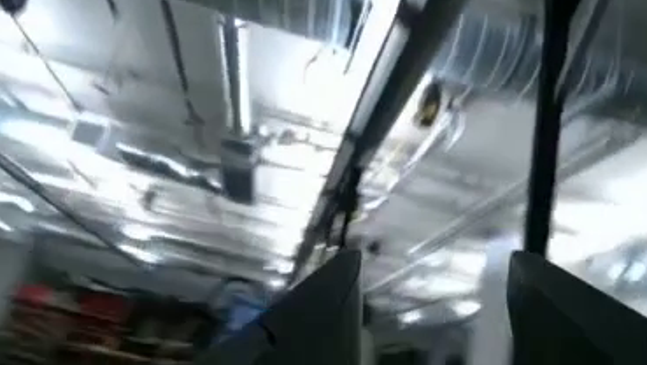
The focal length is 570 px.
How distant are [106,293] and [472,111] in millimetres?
4143

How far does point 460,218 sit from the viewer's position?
4.573 meters

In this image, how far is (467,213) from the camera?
4480mm

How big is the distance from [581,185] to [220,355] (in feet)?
14.241

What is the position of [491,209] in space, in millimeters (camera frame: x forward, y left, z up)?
(4349, -1327, -214)

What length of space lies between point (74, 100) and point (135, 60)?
89.8 cm

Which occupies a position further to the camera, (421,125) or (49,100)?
(49,100)

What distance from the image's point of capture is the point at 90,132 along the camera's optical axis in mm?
4651

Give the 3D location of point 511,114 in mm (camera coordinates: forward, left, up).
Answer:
(3411, -1165, 419)

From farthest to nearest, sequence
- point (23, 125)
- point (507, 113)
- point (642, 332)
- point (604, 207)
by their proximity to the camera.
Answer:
point (23, 125)
point (604, 207)
point (507, 113)
point (642, 332)

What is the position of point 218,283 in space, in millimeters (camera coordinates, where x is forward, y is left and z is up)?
(6196, 1089, -1067)

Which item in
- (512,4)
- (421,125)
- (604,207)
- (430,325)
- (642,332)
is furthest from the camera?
(430,325)

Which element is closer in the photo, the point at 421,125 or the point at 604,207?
the point at 421,125

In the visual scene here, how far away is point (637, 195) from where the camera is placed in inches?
150.86

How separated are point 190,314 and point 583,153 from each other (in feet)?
13.742

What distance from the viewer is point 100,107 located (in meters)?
4.331

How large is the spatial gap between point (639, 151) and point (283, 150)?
2435 millimetres

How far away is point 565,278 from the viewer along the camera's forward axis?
8.6 centimetres

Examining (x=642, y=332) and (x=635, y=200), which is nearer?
(x=642, y=332)

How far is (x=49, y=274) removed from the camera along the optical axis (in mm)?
5741

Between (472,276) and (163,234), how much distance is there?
3.139 meters

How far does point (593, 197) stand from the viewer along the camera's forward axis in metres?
4.051

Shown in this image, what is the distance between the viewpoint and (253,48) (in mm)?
3313
